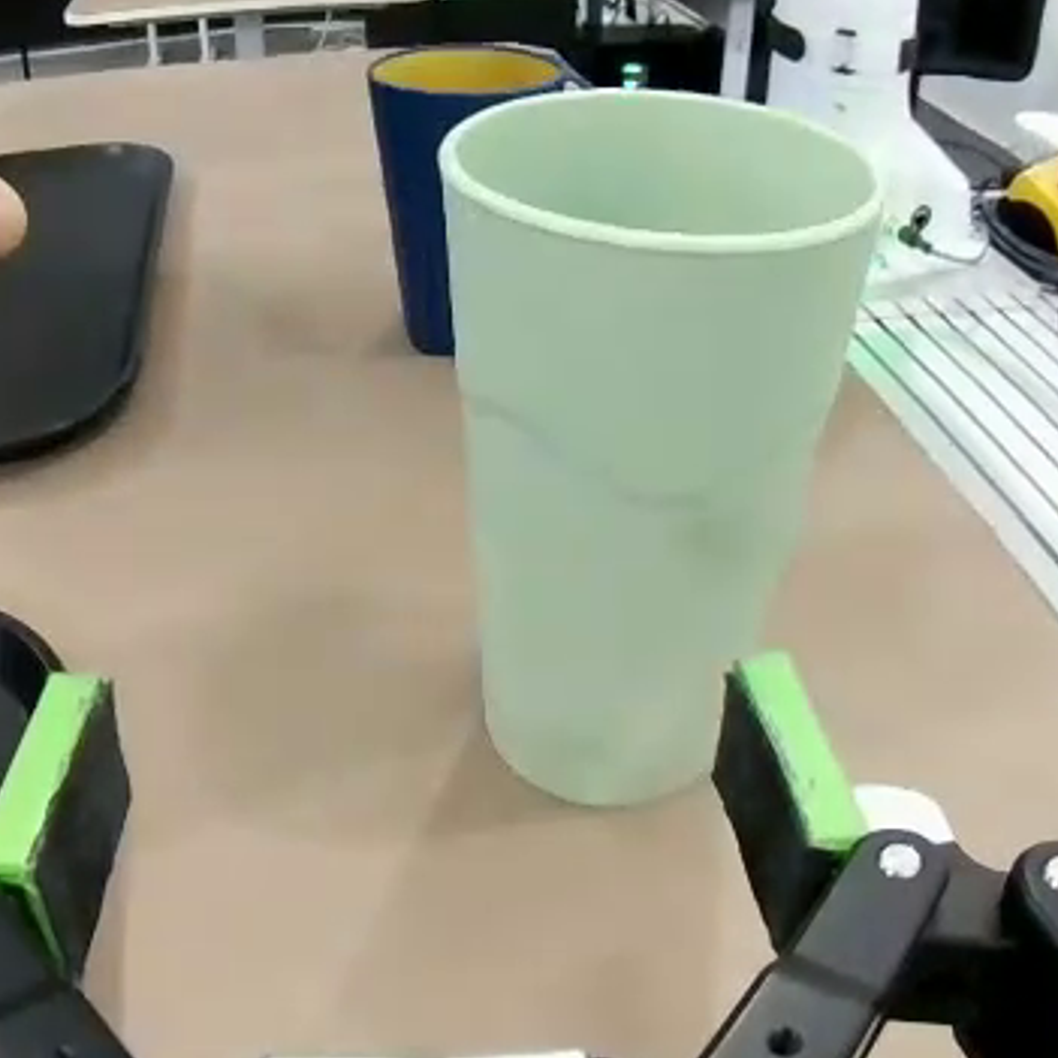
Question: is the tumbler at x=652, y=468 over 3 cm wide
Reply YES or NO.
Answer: YES

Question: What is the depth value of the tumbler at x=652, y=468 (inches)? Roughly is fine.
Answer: 8 in

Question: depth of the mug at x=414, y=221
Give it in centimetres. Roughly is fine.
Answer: 43 cm

